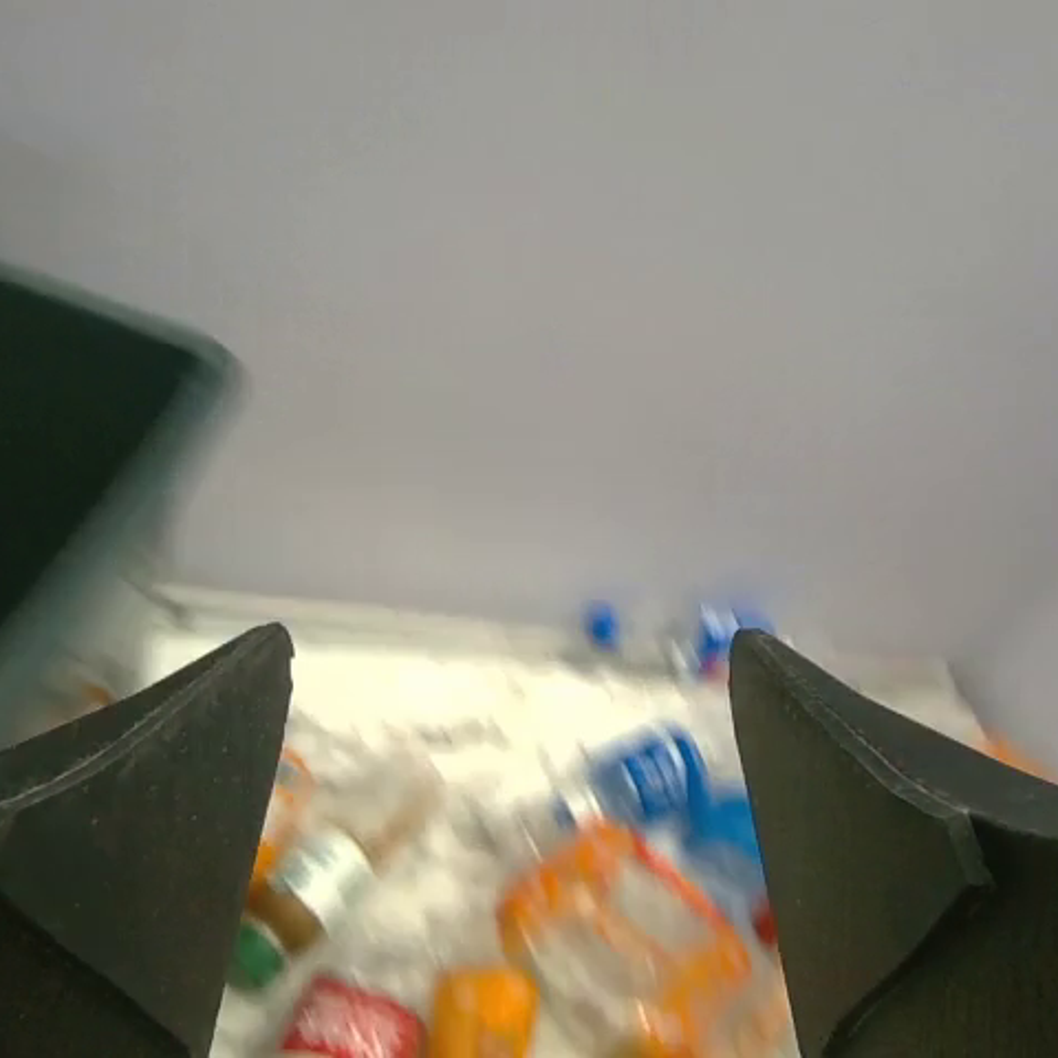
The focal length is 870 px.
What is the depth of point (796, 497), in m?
0.710
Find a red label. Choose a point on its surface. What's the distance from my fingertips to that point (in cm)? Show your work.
Where the fingertips would meet: pixel (508, 649), depth ≈ 14.9 cm
Red label: pixel (342, 1019), depth ≈ 44.9 cm
Ahead = object depth - fingertip depth = 44.9 - 14.9 = 30.0 cm
Right of the fingertips ≈ -10.1 cm
Down from the fingertips ≈ 23.3 cm
Distance = sqrt(ahead^2 + right^2 + down^2) = sqrt(30.0^2 + (-10.1)^2 + 23.3^2) = 39.3 cm
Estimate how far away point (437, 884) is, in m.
0.573
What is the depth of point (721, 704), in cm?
76.8
